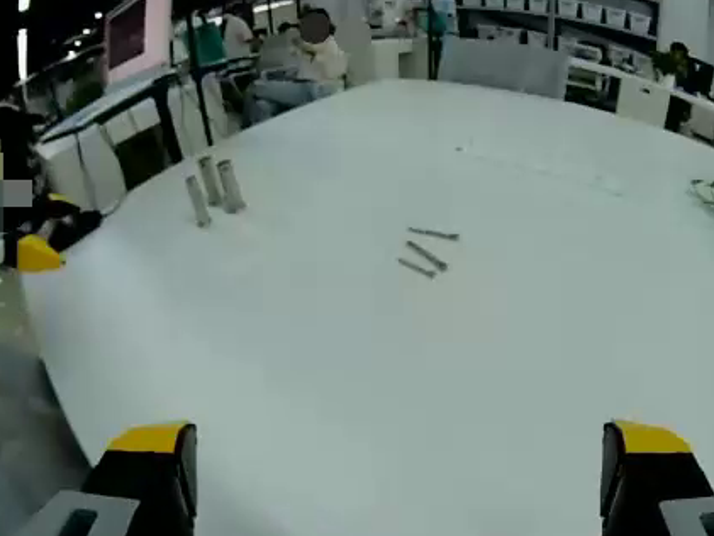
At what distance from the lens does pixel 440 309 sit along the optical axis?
268 mm

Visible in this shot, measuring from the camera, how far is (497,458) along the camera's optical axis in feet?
0.559

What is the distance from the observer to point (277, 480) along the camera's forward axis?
175 mm

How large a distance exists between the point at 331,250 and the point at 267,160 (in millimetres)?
298

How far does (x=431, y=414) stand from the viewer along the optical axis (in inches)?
7.88

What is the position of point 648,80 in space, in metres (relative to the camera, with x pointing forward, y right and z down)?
(1.878, 2.298, -1.537)

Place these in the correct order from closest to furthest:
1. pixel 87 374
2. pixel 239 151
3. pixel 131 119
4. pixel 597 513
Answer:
pixel 597 513 < pixel 87 374 < pixel 239 151 < pixel 131 119

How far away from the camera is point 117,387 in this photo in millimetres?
232

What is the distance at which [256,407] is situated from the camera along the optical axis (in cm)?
21.6

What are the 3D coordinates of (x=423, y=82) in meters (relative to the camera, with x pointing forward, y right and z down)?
(1.030, 0.201, -0.596)

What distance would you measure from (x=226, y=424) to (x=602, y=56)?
5.156 m

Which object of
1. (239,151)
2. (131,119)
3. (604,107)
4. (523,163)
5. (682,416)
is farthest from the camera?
(604,107)

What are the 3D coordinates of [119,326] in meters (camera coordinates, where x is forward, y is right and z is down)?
(0.287, -0.228, 0.055)

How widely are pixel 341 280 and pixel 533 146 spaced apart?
434 mm

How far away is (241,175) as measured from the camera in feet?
1.719

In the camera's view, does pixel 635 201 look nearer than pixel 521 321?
No

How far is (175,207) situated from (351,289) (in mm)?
328

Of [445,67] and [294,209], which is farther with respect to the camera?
[445,67]

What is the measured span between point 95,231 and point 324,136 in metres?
0.431

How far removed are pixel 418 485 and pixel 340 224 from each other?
0.272 meters

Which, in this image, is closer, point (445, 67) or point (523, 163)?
point (523, 163)

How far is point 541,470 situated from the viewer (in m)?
0.159

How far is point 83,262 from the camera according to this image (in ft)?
1.281
